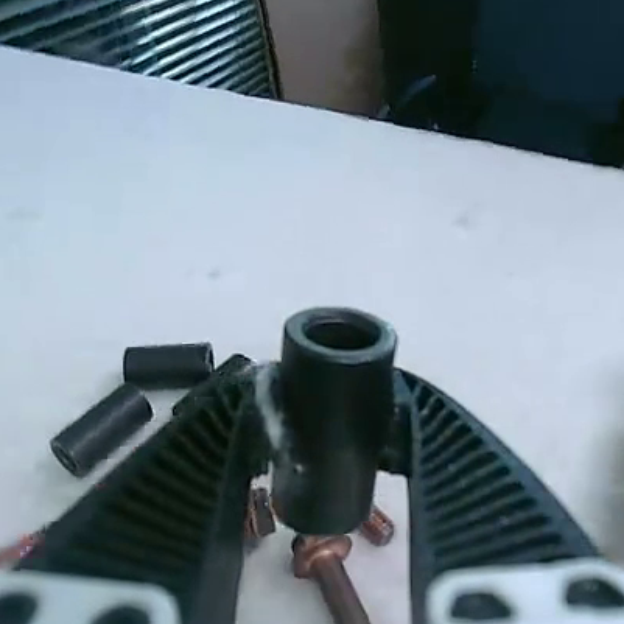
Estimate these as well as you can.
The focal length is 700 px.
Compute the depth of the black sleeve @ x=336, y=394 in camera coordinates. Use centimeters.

11.6 centimeters.

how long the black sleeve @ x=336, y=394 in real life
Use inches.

1.7 inches.

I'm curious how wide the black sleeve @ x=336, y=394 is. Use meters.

0.019 meters.

